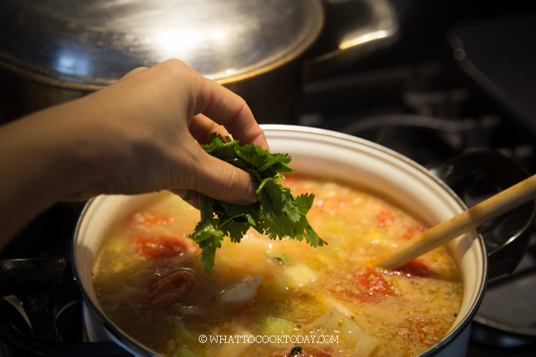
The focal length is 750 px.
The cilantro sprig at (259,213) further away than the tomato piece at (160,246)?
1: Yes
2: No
2
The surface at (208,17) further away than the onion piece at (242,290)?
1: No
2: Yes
2
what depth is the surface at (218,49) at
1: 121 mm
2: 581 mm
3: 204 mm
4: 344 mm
2
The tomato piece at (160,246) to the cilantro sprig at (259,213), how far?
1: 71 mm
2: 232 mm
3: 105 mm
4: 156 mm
3
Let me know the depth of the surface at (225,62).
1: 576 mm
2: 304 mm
1
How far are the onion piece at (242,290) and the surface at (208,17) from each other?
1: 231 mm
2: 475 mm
1
